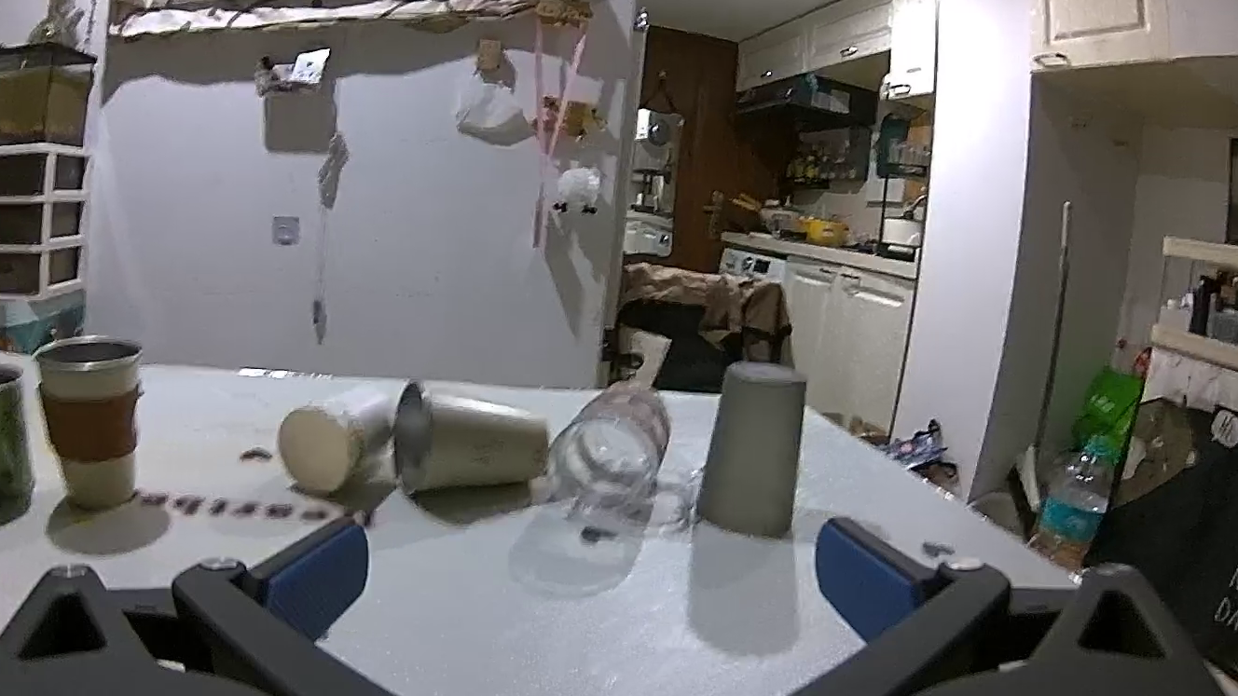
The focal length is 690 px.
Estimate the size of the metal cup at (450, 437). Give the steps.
Actual size ≈ 11.9 cm
Edge pixels: (393, 437), (548, 437)
Size in pixels = 548 − 393 = 155 px
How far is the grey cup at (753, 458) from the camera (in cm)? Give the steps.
Actual size ≈ 12.1 cm
Edge pixels: (741, 532), (769, 365)
Size in pixels = √((769 − 741)² + (532 − 365)²) = 169 px
Distance from the camera = focal length × actual size / size in pixels = 690 × 12.1 / 169 = 49.4 cm
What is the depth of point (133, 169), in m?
1.134
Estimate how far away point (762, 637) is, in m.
0.345
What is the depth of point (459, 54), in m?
1.233
